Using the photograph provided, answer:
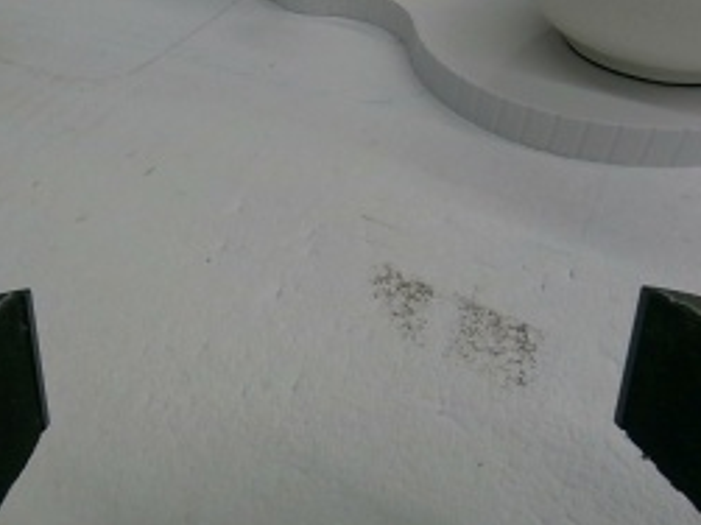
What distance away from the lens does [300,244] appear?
198mm

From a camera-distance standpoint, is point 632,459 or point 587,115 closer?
point 632,459

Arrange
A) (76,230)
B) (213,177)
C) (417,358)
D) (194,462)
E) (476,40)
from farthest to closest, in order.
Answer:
(476,40), (213,177), (76,230), (417,358), (194,462)

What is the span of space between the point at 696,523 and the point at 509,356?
0.176 feet

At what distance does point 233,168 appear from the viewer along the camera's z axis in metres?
0.225

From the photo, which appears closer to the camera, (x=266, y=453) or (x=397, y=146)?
(x=266, y=453)

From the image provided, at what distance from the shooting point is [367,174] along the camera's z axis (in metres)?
0.223

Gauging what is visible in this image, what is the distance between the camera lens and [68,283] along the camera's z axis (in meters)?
0.183

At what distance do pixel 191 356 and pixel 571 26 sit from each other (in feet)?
0.582

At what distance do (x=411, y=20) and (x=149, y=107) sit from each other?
0.122 metres

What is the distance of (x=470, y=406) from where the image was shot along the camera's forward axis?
0.519 ft

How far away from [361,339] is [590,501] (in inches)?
2.63

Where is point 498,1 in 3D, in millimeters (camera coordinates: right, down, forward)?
(66, -119, 292)

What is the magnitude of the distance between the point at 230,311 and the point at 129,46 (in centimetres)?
18.5

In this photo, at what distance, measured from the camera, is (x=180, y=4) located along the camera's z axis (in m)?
0.327

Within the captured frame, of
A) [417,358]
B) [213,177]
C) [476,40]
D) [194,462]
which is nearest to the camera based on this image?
[194,462]

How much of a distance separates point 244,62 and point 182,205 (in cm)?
10.1

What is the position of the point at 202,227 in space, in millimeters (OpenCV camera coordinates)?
(-51, -12, 202)

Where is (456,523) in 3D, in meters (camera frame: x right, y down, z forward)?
(0.023, 0.058, 0.137)

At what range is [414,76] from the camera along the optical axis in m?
0.270

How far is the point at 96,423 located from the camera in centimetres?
14.9

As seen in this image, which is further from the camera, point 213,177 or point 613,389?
point 213,177

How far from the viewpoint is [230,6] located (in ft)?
1.058
